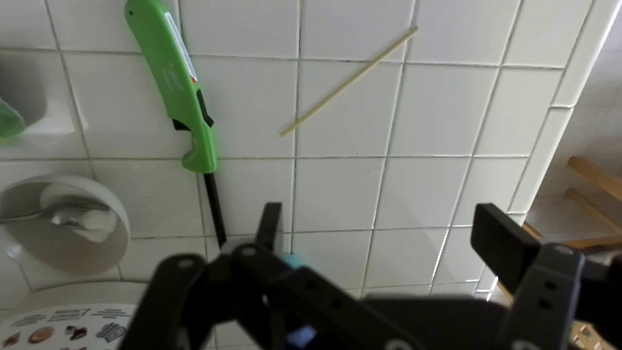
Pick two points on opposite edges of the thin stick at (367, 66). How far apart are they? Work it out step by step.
Physical size ≈ 18.2 cm
Edge pixels: (280, 136), (417, 28)
Size in the image = √((417 - 280)² + (136 - 28)²) = 174 px
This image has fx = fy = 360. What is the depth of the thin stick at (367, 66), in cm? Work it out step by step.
Distance = focal length · physical size / size in the image = 360 · 18.2 / 174 = 37.7 cm
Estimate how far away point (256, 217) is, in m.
0.454
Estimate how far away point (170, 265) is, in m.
0.106
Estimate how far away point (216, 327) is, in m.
0.565
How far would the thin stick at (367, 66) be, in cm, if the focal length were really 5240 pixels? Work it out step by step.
Distance = focal length · physical size / size in the image = 5240 · 18.2 / 174 = 548.1 cm
